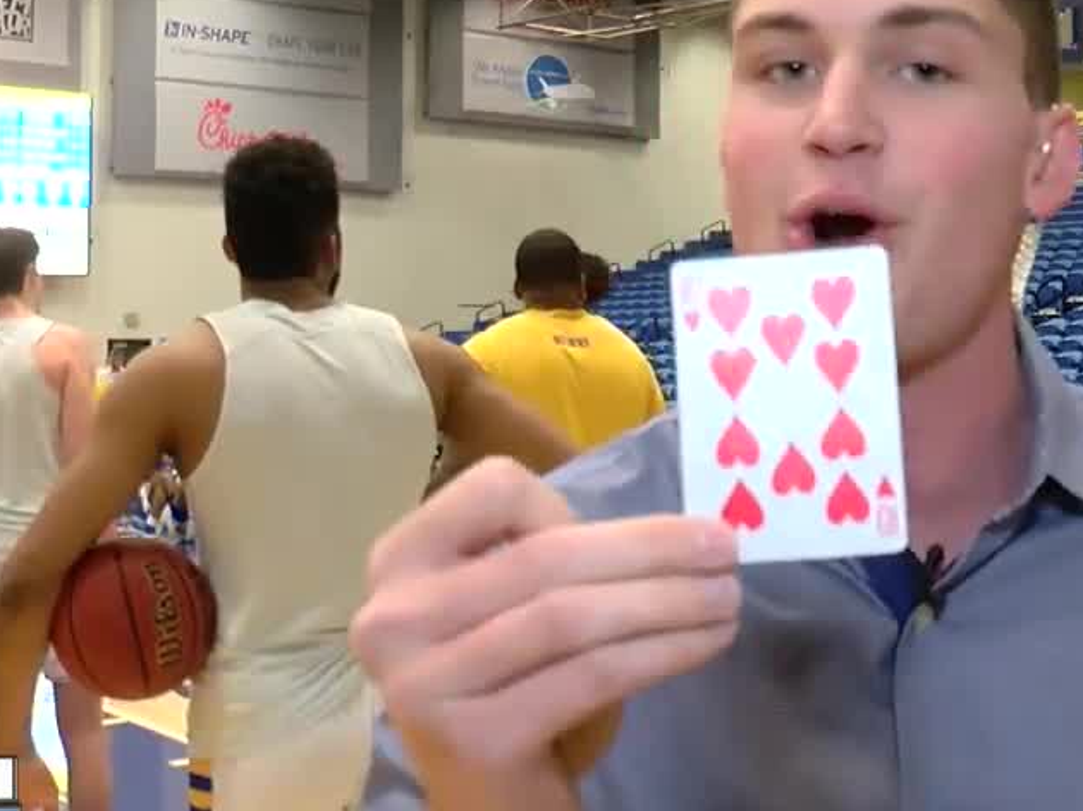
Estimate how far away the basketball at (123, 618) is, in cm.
254.3
